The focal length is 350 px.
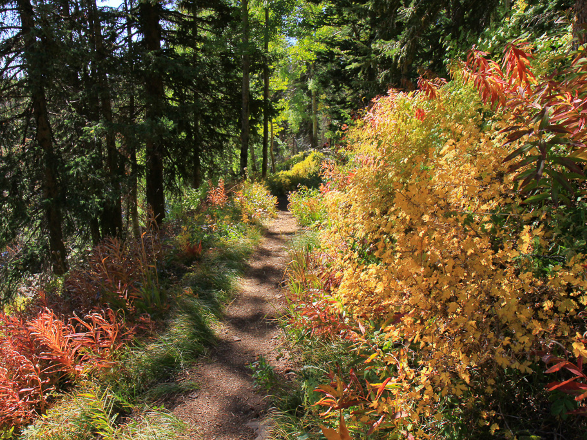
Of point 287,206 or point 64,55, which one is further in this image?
point 287,206

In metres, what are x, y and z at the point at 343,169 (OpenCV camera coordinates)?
(0.74, -0.75, 5.19)

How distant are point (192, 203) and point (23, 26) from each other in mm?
5148

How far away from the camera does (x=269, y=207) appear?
9.41m

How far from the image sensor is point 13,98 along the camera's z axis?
771 centimetres

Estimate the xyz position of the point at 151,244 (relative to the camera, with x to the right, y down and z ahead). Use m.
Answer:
(-2.19, 0.38, 5.55)

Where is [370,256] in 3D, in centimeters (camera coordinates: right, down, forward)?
(72, 34, 330)

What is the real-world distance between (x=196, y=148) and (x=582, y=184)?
9898 millimetres

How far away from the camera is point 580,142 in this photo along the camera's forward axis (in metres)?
1.65

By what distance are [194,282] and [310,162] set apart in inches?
534

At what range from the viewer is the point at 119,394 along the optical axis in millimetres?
3125

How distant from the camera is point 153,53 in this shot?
29.4 ft

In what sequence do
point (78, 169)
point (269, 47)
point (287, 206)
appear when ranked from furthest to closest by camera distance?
1. point (269, 47)
2. point (287, 206)
3. point (78, 169)

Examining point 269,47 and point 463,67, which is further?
point 269,47

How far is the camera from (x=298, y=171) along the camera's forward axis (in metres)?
17.2

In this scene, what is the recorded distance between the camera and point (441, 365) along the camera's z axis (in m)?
1.65

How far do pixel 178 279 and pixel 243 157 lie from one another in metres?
8.57

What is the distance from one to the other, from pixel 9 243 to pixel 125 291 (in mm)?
5011

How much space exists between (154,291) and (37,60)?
5.84m

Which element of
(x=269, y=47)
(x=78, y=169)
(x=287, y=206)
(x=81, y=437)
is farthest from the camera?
(x=269, y=47)

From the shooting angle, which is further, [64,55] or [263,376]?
[64,55]

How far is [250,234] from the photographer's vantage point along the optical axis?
22.7 ft

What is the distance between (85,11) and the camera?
28.1 ft
